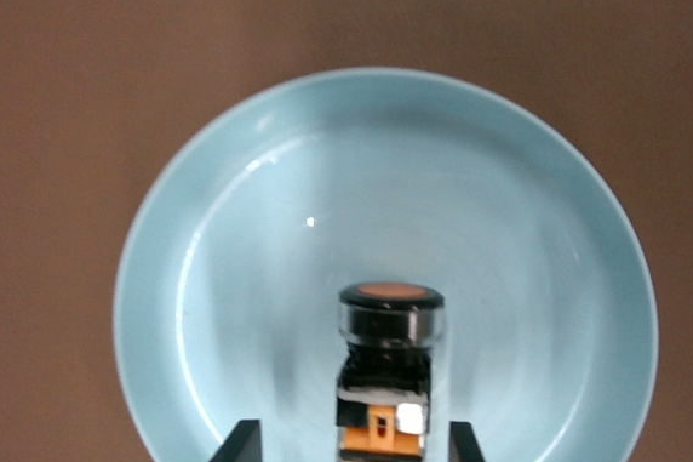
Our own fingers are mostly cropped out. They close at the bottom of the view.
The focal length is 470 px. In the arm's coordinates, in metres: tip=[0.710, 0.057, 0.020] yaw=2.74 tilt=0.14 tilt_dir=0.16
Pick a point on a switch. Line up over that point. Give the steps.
Switch: pixel (389, 371)
Where the gripper would land: (353, 458)
Gap right in the picture ≈ 0.014 m
Gap up in the picture ≈ 0.035 m
Picture right, in the arm's axes = (cos(yaw), sin(yaw)) = (cos(2.74), sin(2.74)) = (-0.920, 0.391)
Picture up, in the arm's axes = (-sin(yaw), cos(yaw)) = (-0.391, -0.920)
Move = gap right × picture right + gap up × picture up = 0.014 × (-0.920, 0.391) + 0.035 × (-0.391, -0.920) = (-0.027, -0.027) m
New position = tip + move = (0.710, 0.057) + (-0.027, -0.027) = (0.683, 0.030) m
Distance to move = √((-0.027)² + (-0.027)²) = 0.038 m
Lined up to begin with (within 0.02 m)? 0.038 ≥ 0.02, so no
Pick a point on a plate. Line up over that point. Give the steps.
Plate: pixel (234, 227)
Where the gripper would land: (353, 458)
Gap right in the picture ≈ -0.044 m
Gap up in the picture ≈ 0.080 m
Picture right, in the arm's axes = (cos(yaw), sin(yaw)) = (cos(2.74), sin(2.74)) = (-0.920, 0.391)
Picture up, in the arm's axes = (-sin(yaw), cos(yaw)) = (-0.391, -0.920)
Move = gap right × picture right + gap up × picture up = -0.044 × (-0.920, 0.391) + 0.080 × (-0.391, -0.920) = (0.009, -0.091) m
New position = tip + move = (0.710, 0.057) + (0.009, -0.091) = (0.719, -0.034) m
Distance to move = √(0.009² + (-0.091)²) = 0.091 m
Lined up to begin with (within 0.02 m)? 0.091 ≥ 0.02, so no
